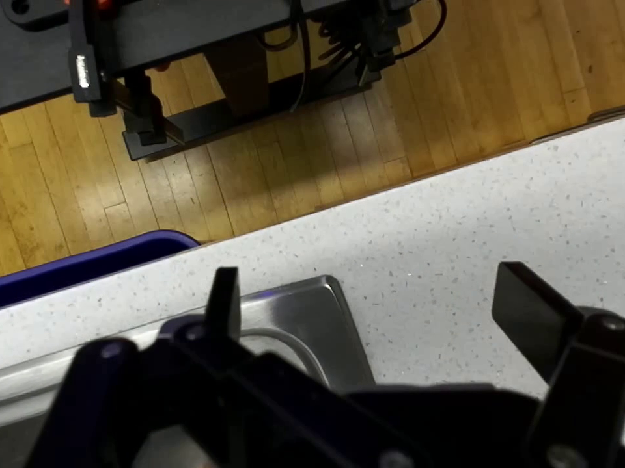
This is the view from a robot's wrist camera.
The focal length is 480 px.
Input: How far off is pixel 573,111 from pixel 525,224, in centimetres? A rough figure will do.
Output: roughly 98 centimetres
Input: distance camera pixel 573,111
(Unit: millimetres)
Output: Roughly 1180 millimetres from the viewpoint.
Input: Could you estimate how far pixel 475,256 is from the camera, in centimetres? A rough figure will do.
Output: Pixel 475,256 sits about 36 centimetres away.
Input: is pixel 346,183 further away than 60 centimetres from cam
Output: yes
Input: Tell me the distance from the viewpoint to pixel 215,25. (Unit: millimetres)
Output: Somewhere near 315 millimetres.
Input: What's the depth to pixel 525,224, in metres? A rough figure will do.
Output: That's 0.36 metres.
